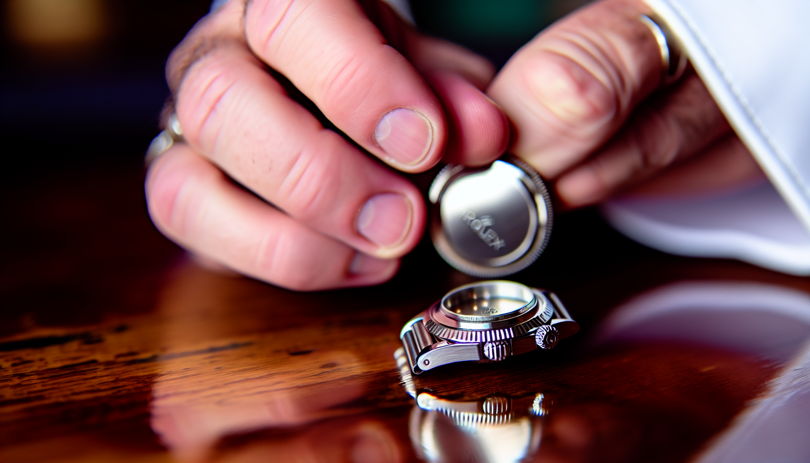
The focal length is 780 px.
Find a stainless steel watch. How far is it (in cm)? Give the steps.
Position in the image: (485, 324)
Edges: (402, 341), (566, 311)
Size in pixels = sqrt((566 - 402)**2 + (341 - 311)**2) = 167 px
Actual size ~ 3.2 cm
Depth = focal length * actual size / size in pixels = 780 * 3.2 / 167 = 14.9 cm
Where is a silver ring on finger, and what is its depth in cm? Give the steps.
Position in the image: (666, 49)
Edges: (651, 14), (679, 78)
Size in pixels = sqrt((679 - 651)**2 + (78 - 14)**2) = 70 px
Actual size ~ 1.7 cm
Depth = focal length * actual size / size in pixels = 780 * 1.7 / 70 = 18.9 cm
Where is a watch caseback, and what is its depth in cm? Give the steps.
Position in the image: (490, 217)
Edges: (432, 219), (552, 214)
Size in pixels = sqrt((552 - 432)**2 + (219 - 214)**2) = 120 px
Actual size ~ 2.9 cm
Depth = focal length * actual size / size in pixels = 780 * 2.9 / 120 = 18.9 cm
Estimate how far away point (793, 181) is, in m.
0.180
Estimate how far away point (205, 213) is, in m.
0.198
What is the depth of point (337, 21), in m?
0.172
